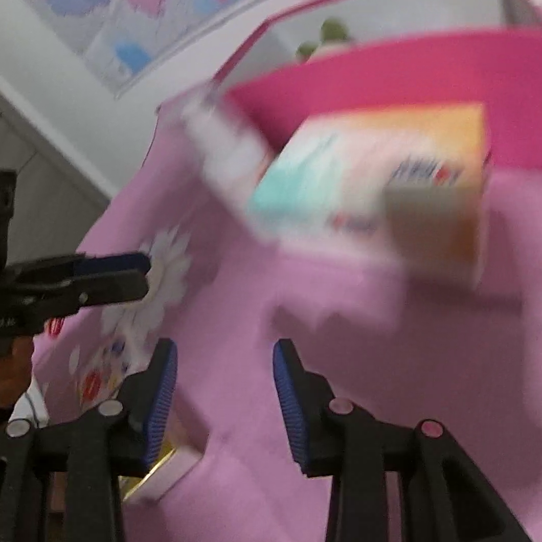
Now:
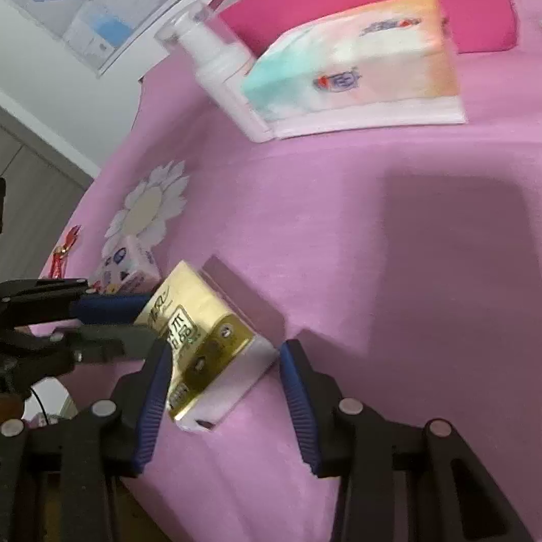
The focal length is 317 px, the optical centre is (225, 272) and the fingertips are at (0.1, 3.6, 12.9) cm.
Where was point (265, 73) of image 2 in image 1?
[276, 192]
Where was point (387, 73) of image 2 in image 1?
[410, 232]
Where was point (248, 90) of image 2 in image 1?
[256, 210]
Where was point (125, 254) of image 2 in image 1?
[124, 346]
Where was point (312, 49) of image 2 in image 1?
[332, 177]
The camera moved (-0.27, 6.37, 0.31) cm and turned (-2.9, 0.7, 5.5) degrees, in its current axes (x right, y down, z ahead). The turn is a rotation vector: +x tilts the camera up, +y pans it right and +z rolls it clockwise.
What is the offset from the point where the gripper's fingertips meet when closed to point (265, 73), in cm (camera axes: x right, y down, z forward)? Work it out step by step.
Same point in image 1: (276, 192)
Lens distortion: too large to triangulate
Depth ~ 16.0 cm
Right of the camera ~ 2.4 cm
Down from the camera ~ -11.8 cm
From the fingertips = (right, down, depth) - fingertips = (2.4, -11.8, 16.0) - (0.1, 3.6, 12.9) = (2.3, -15.4, 3.1) cm
Would closing now pinch that exact spot? no
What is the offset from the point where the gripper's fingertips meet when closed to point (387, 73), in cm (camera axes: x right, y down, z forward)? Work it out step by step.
Same point in image 1: (410, 232)
Lens distortion: too large to triangulate
Depth ~ 11.3 cm
Right of the camera ~ 7.7 cm
Down from the camera ~ -9.4 cm
From the fingertips = (right, down, depth) - fingertips = (7.7, -9.4, 11.3) - (0.1, 3.6, 12.9) = (7.6, -13.0, -1.6) cm
Would closing now pinch that exact spot? no
